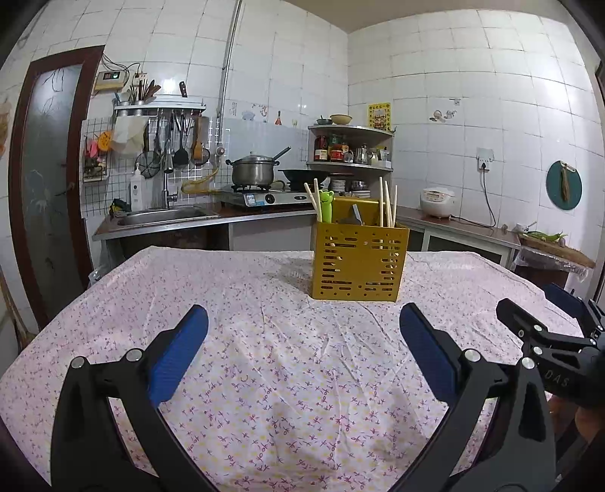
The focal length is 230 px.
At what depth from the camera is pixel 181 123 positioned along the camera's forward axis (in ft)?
3.712

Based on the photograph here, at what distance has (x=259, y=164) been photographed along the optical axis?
1208mm

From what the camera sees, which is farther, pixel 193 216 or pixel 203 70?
pixel 203 70

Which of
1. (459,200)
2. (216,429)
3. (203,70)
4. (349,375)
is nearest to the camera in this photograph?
(216,429)

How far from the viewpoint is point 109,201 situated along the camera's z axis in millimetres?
1012

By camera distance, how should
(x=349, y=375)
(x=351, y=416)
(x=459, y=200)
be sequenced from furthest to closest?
(x=459, y=200) → (x=349, y=375) → (x=351, y=416)

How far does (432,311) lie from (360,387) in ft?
0.706

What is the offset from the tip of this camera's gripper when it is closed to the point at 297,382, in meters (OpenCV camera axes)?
(-0.005, 0.107, 0.075)

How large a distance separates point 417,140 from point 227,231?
64.21 inches

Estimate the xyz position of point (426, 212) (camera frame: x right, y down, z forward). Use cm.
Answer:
(83.0, -19.2, 139.5)

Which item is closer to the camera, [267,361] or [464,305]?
[267,361]

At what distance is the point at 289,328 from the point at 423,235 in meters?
1.176

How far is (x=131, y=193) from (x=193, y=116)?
23.67 inches

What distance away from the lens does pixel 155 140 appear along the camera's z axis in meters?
1.093

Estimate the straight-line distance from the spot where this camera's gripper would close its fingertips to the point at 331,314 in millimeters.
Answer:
221

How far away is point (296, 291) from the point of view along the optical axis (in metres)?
0.393

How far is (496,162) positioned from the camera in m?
1.173

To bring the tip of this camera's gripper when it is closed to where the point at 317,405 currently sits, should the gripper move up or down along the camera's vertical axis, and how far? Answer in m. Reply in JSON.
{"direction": "down", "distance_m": 0.117}

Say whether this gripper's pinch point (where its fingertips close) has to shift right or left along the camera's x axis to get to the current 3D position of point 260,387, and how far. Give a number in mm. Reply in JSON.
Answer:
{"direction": "left", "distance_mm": 40}

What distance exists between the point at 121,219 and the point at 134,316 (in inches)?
35.28

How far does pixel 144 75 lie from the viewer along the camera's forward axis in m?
0.888

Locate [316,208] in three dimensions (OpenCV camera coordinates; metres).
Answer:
(0.021, -0.048, 0.337)

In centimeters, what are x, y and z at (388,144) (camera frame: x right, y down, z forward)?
(76.5, -86.0, 183.6)

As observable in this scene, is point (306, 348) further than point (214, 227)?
No

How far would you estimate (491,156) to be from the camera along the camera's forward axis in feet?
3.907

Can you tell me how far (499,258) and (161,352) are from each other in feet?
4.348

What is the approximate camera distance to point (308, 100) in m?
1.773
